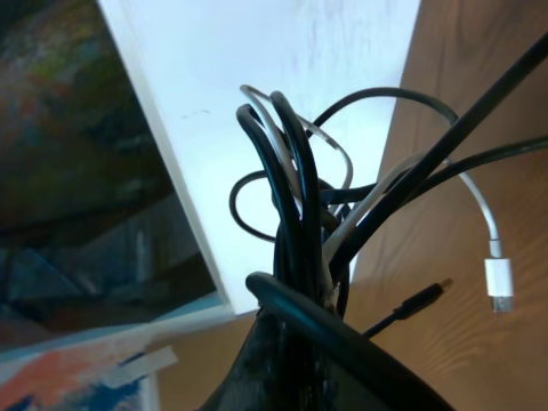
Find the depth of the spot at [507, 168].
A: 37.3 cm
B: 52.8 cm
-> A
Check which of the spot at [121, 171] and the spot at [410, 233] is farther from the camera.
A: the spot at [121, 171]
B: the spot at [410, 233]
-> A
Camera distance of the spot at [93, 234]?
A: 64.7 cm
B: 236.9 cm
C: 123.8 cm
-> C
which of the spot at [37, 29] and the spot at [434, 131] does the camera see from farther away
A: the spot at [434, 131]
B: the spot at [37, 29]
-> B
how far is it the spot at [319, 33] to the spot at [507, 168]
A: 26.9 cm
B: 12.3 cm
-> A
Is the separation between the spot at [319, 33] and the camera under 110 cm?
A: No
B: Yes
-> B
